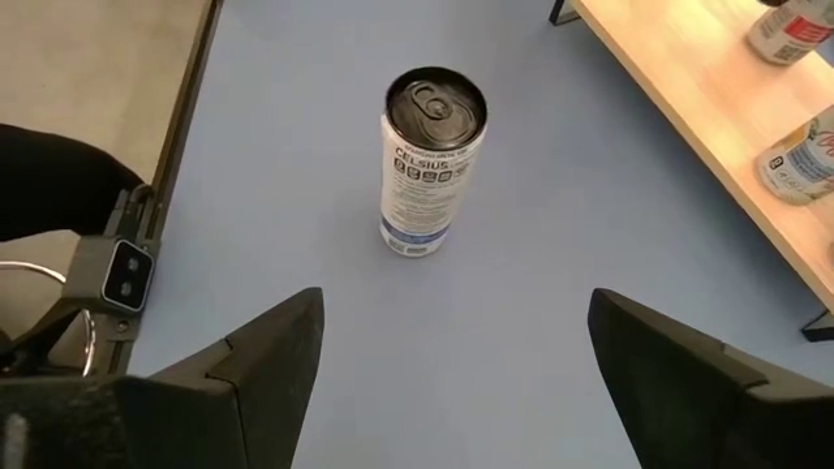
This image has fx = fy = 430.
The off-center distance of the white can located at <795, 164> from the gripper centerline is 28.2 centimetres to the right.
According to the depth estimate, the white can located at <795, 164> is 33.0 centimetres from the camera.
